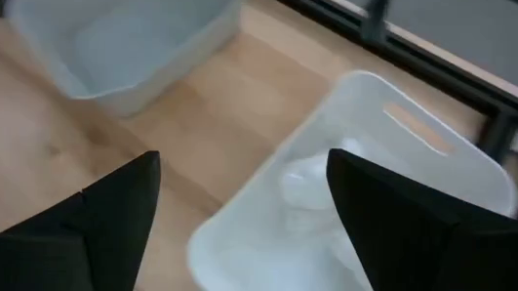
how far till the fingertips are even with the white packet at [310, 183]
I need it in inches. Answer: about 4.8 inches
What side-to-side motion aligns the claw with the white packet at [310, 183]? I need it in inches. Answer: right by 2.4 inches
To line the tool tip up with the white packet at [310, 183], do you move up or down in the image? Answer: down
